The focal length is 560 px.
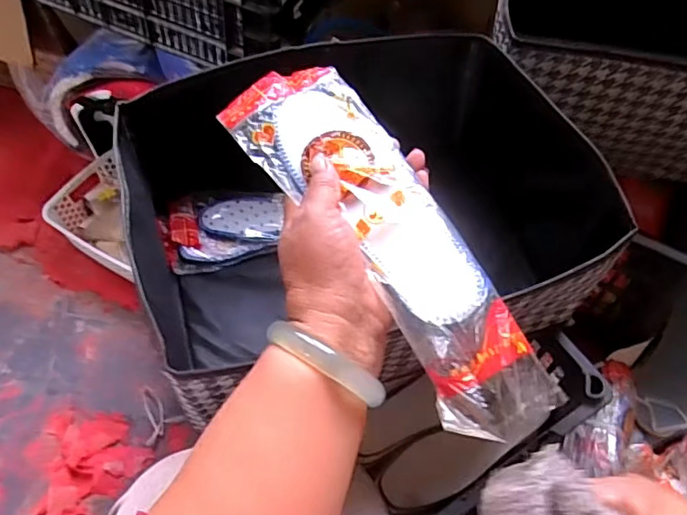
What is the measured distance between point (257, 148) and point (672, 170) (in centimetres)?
59.4

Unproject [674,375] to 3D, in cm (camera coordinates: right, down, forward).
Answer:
(50.3, 17.9, 83.4)

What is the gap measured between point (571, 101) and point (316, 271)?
1.625 ft

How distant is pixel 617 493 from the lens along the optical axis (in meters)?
0.259

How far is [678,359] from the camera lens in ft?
2.745

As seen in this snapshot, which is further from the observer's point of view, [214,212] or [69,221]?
[69,221]

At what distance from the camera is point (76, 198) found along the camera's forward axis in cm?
98.0

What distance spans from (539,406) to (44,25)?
108.4 cm

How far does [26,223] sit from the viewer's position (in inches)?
40.65

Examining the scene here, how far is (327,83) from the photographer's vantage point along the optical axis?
0.392 meters

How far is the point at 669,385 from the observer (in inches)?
32.80

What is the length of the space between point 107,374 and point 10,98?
0.673 meters

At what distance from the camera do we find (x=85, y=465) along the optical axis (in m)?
0.799

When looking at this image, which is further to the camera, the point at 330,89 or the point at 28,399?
the point at 28,399

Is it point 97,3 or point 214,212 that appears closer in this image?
point 214,212

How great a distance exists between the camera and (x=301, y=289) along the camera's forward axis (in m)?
0.312

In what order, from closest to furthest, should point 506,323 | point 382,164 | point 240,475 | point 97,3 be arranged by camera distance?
1. point 240,475
2. point 506,323
3. point 382,164
4. point 97,3

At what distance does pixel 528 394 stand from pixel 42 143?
1127mm

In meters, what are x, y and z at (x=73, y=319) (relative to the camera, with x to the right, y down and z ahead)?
(-0.437, 0.101, 0.914)

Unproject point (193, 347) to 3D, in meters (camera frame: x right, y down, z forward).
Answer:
(-0.160, 0.096, 0.600)

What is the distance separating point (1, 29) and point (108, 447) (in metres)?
0.862

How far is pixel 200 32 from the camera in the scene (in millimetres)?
799

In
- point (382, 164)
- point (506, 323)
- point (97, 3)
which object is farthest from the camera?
point (97, 3)
